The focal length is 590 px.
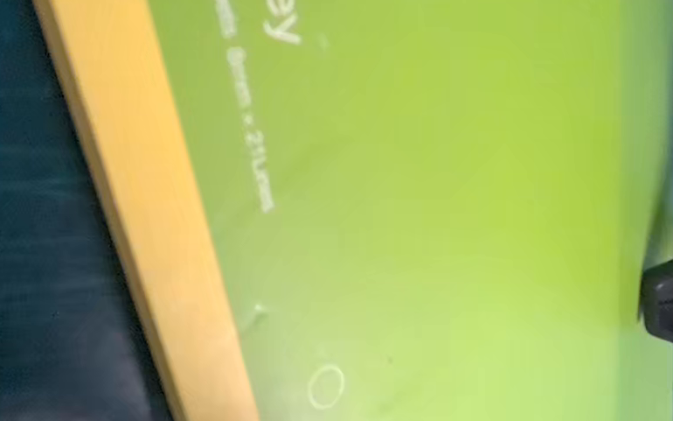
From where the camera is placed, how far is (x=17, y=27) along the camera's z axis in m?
0.063

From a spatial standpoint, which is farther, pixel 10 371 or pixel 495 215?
pixel 495 215

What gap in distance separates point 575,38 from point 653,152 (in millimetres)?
54

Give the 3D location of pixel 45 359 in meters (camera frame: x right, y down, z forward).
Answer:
(-0.035, 0.017, 0.069)

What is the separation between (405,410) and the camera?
0.108 m

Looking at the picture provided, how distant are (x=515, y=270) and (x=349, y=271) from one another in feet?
0.152

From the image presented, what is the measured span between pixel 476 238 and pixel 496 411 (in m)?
0.038

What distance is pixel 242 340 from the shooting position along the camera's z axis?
84 mm

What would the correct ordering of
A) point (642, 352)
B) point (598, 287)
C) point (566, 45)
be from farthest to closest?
point (642, 352), point (598, 287), point (566, 45)

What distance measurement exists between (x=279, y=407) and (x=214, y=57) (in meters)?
0.049

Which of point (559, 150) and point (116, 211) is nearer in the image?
point (116, 211)

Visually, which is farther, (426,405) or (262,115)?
(426,405)

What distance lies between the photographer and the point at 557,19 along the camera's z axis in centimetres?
12.5

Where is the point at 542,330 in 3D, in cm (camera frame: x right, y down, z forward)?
(4.7, 2.6, 13.5)

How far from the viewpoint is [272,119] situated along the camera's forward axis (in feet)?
0.271

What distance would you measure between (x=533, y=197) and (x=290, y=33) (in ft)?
0.223

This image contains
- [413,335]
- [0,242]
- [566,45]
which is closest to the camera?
[0,242]

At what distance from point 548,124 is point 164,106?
86mm

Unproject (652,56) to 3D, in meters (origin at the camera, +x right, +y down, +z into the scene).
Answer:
(0.082, -0.037, 0.157)

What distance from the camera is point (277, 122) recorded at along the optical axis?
83 millimetres

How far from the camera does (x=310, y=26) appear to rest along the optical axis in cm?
8.5

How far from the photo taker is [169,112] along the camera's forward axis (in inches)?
2.89

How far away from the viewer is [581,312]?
146 millimetres
